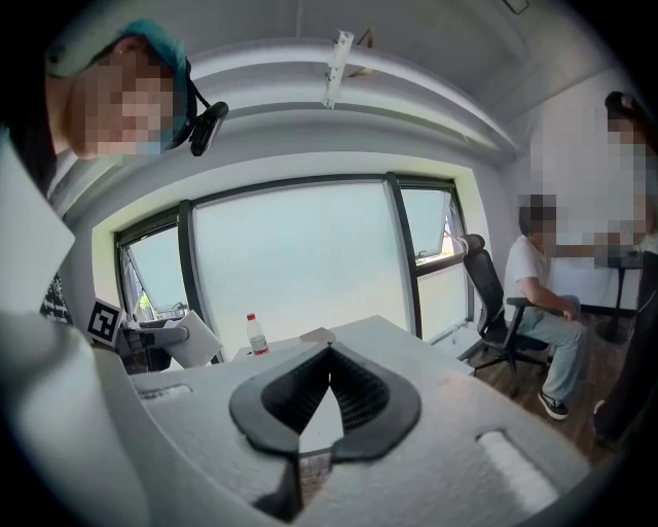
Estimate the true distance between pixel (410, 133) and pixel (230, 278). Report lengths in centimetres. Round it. 176
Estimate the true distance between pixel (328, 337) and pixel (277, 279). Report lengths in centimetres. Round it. 63
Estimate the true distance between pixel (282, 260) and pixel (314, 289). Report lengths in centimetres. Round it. 31
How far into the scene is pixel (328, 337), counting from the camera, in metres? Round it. 0.61
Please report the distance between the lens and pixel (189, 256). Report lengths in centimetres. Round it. 87
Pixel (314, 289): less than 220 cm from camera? yep
